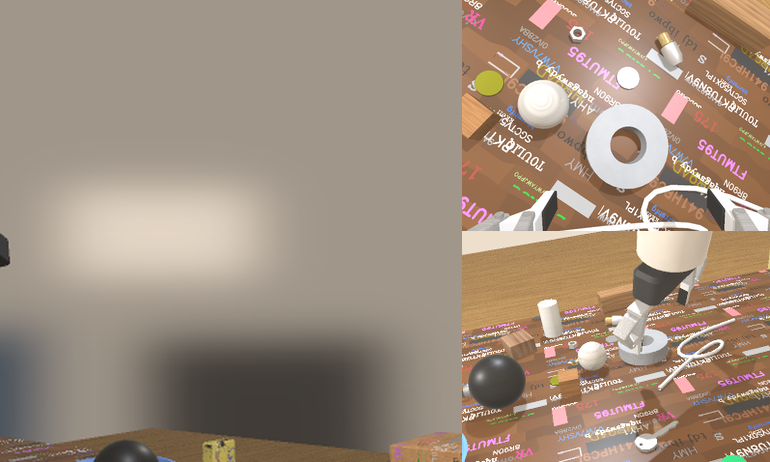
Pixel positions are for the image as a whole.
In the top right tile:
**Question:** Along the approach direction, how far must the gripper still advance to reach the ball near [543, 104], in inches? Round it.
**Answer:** 1 inch

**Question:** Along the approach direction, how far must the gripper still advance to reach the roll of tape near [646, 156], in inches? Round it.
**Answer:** 2 inches

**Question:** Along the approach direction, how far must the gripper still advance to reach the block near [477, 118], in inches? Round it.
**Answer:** 1 inch

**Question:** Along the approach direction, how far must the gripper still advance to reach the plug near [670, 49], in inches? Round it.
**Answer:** 3 inches

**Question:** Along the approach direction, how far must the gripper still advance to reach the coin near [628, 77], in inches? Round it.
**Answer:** 3 inches

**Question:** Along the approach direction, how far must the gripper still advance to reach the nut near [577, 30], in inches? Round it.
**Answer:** 3 inches

